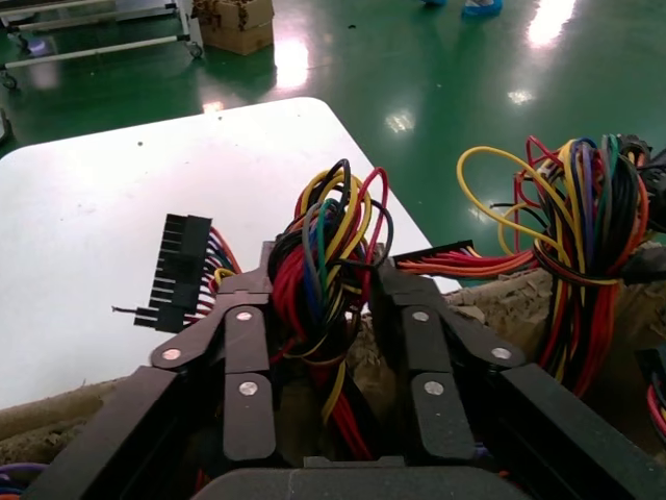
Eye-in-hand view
Operator: In this picture, how far from the camera is the spot at [47, 39]?
Robot: 2.76 meters
Operator: Which is closer: the spot at [433, 192], the spot at [249, 89]?
Robot: the spot at [433, 192]
Operator: For this image, determine the depth of the spot at [440, 182].
Robot: 1.81 meters
Operator: How far does the spot at [527, 72] lie from the point of view of this shot?
Robot: 2.48 meters
Operator: The spot at [440, 230] nearer to the lens than the spot at [599, 85]?
Robot: yes
